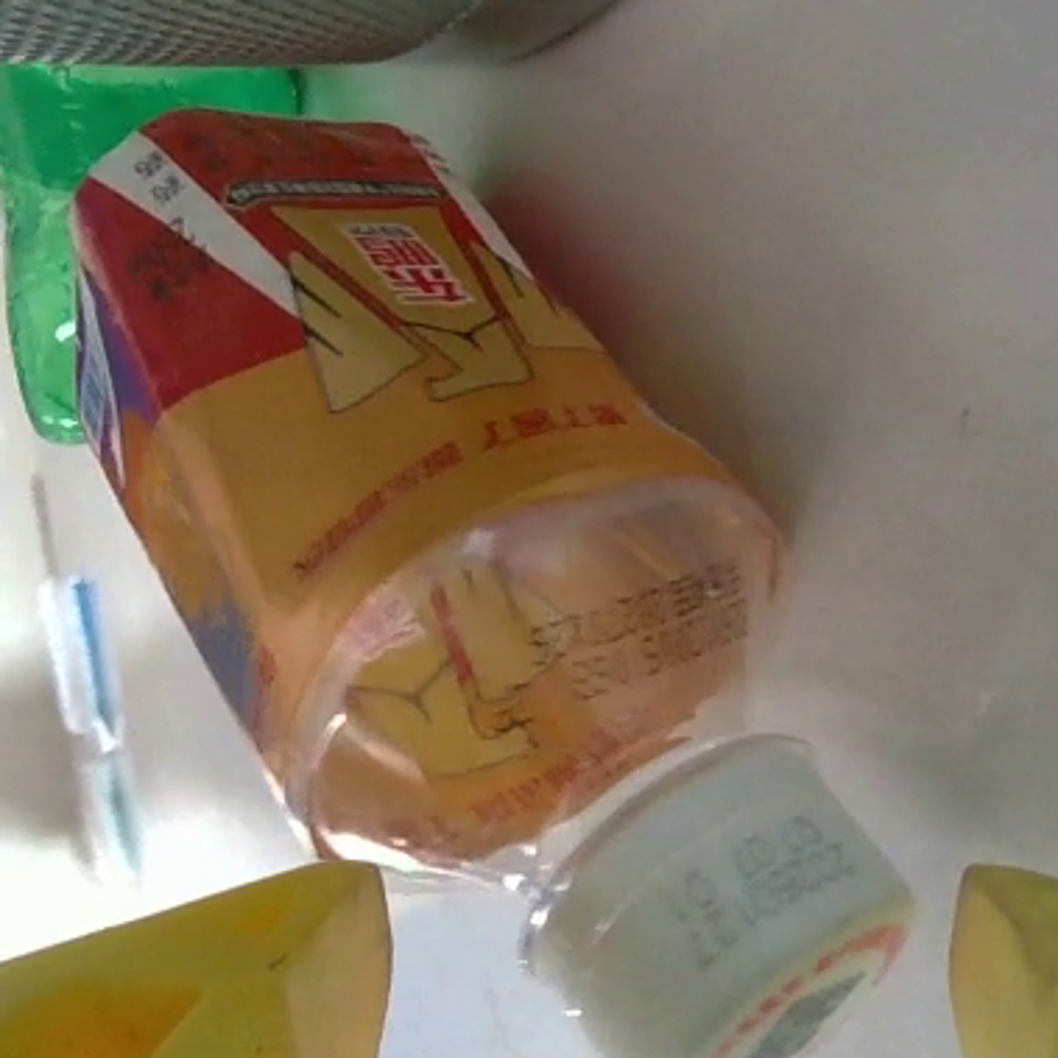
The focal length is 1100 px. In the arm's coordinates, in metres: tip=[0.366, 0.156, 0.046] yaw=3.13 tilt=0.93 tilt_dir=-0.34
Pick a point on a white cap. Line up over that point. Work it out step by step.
White cap: at (721, 922)
Spot straight below the gripper: (671, 917)
Error right in the picture ≈ 0.010 m
Error up in the picture ≈ 0.005 m
Picture right, in the arm's axes = (cos(yaw), sin(yaw)) = (cos(3.13), sin(3.13)) = (-1.000, 0.012)
Picture up, in the arm's axes = (-sin(yaw), cos(yaw)) = (-0.012, -1.000)
Move = error right · picture right + error up · picture up = 0.010 · (-1.000, 0.012) + 0.005 · (-0.012, -1.000) = (-0.010, -0.005) m
Goal = tip + move = (0.366, 0.156) + (-0.010, -0.005) = (0.356, 0.151) m
Length of the move = √((-0.010)² + (-0.005)²) = 0.011 m
Already lined up (within 0.02 m)? 0.011 < 0.02, so yes
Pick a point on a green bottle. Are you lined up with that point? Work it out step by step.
Green bottle: at (43, 121)
Spot straight below the gripper: (671, 917)
Error right in the picture ≈ -0.158 m
Error up in the picture ≈ 0.081 m
Picture right, in the arm's axes = (cos(yaw), sin(yaw)) = (cos(3.13), sin(3.13)) = (-1.000, 0.012)
Picture up, in the arm's axes = (-sin(yaw), cos(yaw)) = (-0.012, -1.000)
Move = error right · picture right + error up · picture up = -0.158 · (-1.000, 0.012) + 0.081 · (-0.012, -1.000) = (0.157, -0.083) m
Goal = tip + move = (0.366, 0.156) + (0.157, -0.083) = (0.523, 0.073) m
Length of the move = √(0.157² + (-0.083)²) = 0.178 m
Lined up (within 0.02 m)? 0.178 ≥ 0.02, so no
